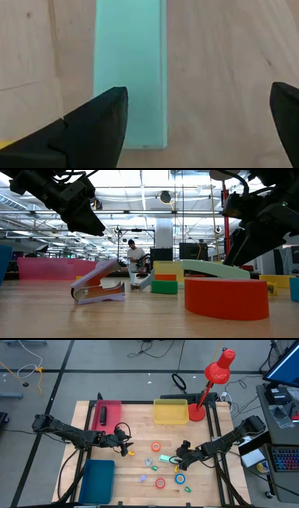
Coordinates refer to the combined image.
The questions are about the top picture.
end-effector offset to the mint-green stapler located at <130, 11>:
2.8cm left, 2.9cm up, 1.6cm forward.
